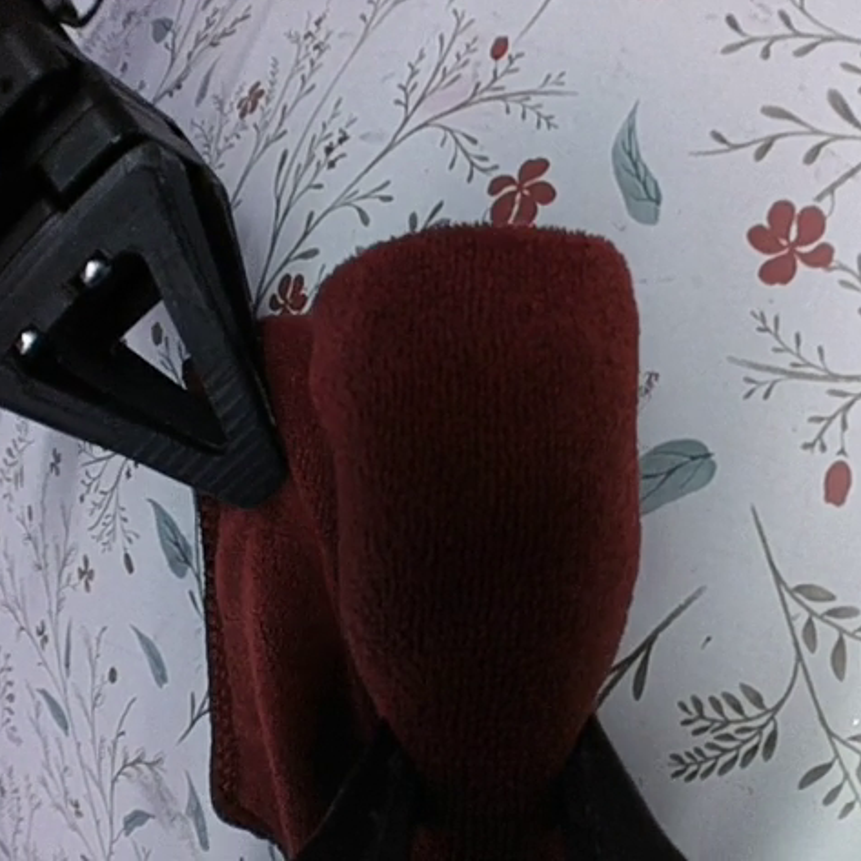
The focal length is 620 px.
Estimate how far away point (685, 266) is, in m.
0.122
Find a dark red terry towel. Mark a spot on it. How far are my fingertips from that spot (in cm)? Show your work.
Where the fingertips would meet: pixel (489, 729), depth ≈ 9.4 cm
Dark red terry towel: pixel (476, 359), depth ≈ 7.6 cm
Ahead = object depth - fingertip depth = 7.6 - 9.4 = -1.8 cm
Right of the fingertips ≈ -0.2 cm
Down from the fingertips ≈ -5.9 cm
Straight-line distance = √(ahead² + right² + down²) = √((-1.8)² + (-0.2)² + (-5.9)²) = 6.2 cm
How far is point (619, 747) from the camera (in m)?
0.116
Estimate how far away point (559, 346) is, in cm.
7.8
